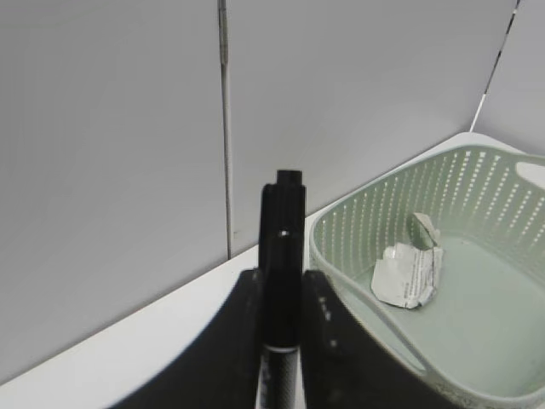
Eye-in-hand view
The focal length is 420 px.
Operator: Let me know the depth of the black pen seen at [281, 256].
Robot: 11.2 centimetres from the camera.
Operator: Which one is more in the foreground, the point at [374, 116] or the point at [260, 391]?
Robot: I'd say the point at [260, 391].
Operator: Say whether the point at [330, 92] is located less than 26 centimetres from the camera that shot this. (Y/N)
Robot: N
Operator: From this vantage point, how far off is the point at [101, 396]?
Robot: 26.7 centimetres, roughly.
Operator: What's the range from the camera to the point at [375, 195]?
Robot: The depth is 33.6 centimetres.
Operator: Tell which is farther away: the point at [96, 300] or the point at [341, 140].
Robot: The point at [341, 140], by depth.
Operator: I want to know how far the point at [96, 300] is from the black pen seen at [281, 256].
Robot: Roughly 21.7 centimetres in a straight line.
Operator: How far off is the point at [260, 391] from the point at [341, 140]?
Robot: Around 31.3 centimetres, point to point.
